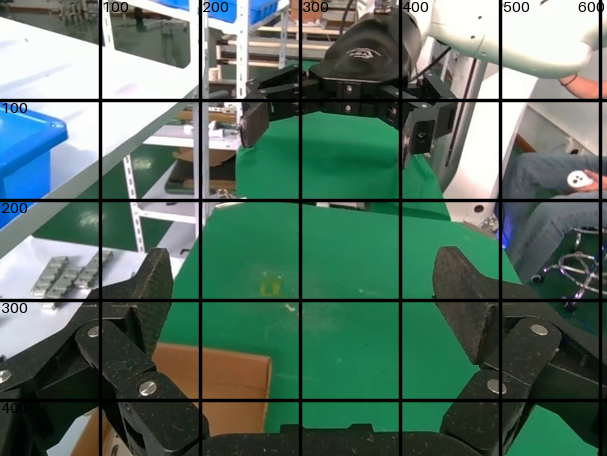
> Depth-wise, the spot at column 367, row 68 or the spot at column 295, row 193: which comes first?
the spot at column 367, row 68
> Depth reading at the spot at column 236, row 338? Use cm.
approx. 60.3 centimeters
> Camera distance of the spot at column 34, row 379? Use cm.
approx. 8.7 centimeters
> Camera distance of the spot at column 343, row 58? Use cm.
approx. 33.0 centimeters
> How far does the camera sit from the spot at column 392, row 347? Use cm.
approx. 61.9 centimeters
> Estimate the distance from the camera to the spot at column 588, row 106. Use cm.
approx. 313.9 centimeters
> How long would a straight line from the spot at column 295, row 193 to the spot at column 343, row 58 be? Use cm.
approx. 118.0 centimeters
